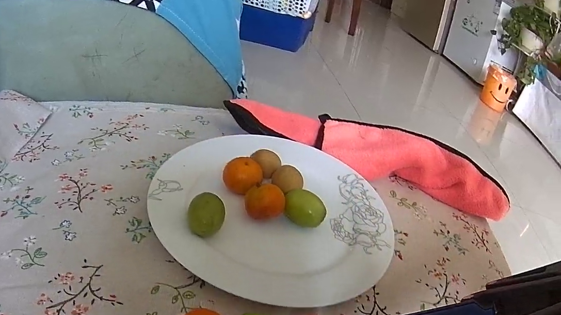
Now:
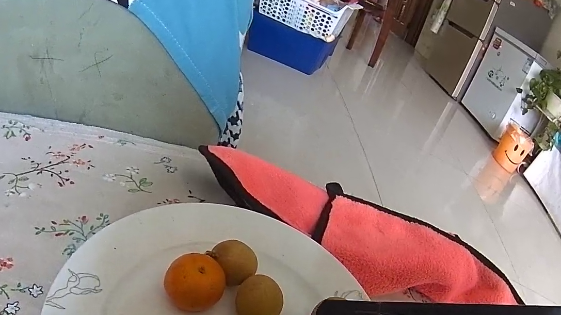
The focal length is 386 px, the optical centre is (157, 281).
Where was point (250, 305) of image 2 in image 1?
[282, 182]
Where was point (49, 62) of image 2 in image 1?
[98, 58]
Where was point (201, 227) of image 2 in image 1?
[237, 149]
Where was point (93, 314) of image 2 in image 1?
[181, 201]
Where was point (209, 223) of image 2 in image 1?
[243, 146]
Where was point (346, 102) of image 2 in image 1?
[333, 71]
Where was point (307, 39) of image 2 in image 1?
[286, 19]
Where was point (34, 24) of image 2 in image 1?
[84, 31]
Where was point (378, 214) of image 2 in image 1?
[358, 127]
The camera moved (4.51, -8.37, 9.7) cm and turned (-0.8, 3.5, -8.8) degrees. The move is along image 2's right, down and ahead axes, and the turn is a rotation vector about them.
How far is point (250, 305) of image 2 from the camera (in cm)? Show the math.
Same point in image 1: (282, 182)
Lens distortion: too large to triangulate
Estimated depth ≈ 20.6 cm
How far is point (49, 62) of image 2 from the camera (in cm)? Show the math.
Same point in image 1: (98, 58)
Lens distortion: too large to triangulate
Estimated depth ≈ 29.7 cm
